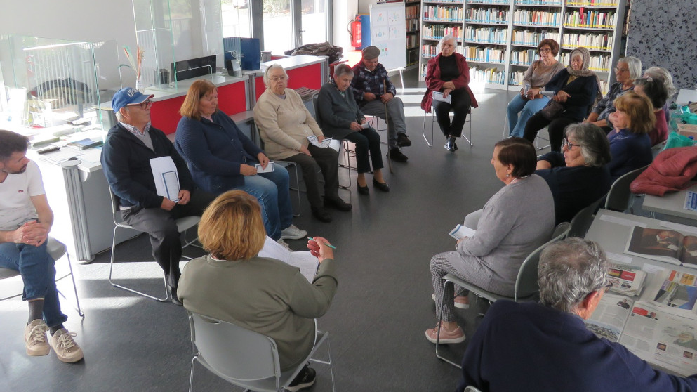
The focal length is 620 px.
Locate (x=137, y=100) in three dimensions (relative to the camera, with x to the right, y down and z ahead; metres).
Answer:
(-1.25, -0.56, 3.68)

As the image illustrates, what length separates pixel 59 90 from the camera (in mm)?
4584

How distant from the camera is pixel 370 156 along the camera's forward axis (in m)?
5.87

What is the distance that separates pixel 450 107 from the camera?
262 inches

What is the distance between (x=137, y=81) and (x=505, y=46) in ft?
20.8

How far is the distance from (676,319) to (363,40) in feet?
27.9

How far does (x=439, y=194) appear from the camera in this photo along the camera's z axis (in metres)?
5.44

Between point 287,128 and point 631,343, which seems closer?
point 631,343

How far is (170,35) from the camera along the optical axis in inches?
197

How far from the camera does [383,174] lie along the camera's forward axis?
601cm

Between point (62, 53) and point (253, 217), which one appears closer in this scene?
point (253, 217)

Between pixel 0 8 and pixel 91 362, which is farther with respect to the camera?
pixel 0 8

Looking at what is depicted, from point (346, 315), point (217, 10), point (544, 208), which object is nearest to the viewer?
point (544, 208)

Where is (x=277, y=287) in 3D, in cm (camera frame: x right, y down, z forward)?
(-25, 33, 220)

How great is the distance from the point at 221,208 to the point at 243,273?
241mm

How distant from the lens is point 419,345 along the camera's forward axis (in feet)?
10.7

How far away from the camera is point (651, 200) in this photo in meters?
3.31

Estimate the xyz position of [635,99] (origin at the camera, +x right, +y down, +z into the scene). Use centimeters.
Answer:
(176, -59, 381)

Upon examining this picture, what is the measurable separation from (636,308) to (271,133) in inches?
126

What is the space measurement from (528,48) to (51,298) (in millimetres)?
8150

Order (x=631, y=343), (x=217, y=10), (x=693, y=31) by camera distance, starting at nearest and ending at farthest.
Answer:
(x=631, y=343)
(x=217, y=10)
(x=693, y=31)

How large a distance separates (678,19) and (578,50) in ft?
8.71

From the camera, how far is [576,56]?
6041mm
